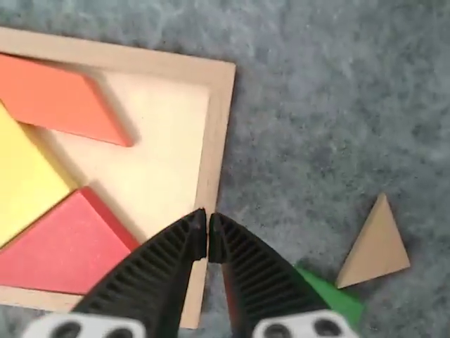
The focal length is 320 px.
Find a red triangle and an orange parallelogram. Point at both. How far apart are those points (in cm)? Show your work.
Red triangle: at (67, 249), depth ≈ 14.4 cm
Orange parallelogram: at (60, 98), depth ≈ 13.5 cm
Difference across the image ≈ 6.6 cm
Depth difference = 14.4 - 13.5 = 0.9 cm
Total distance = √(difference across the image² + depth difference²) = √(6.6² + 0.9²) = 6.7 cm
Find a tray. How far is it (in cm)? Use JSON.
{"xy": [221, 127], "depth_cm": 13.8}
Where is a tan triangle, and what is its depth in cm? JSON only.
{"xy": [376, 246], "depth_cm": 14.6}
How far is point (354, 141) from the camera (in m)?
0.147
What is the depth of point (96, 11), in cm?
14.1
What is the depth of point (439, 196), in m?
0.148
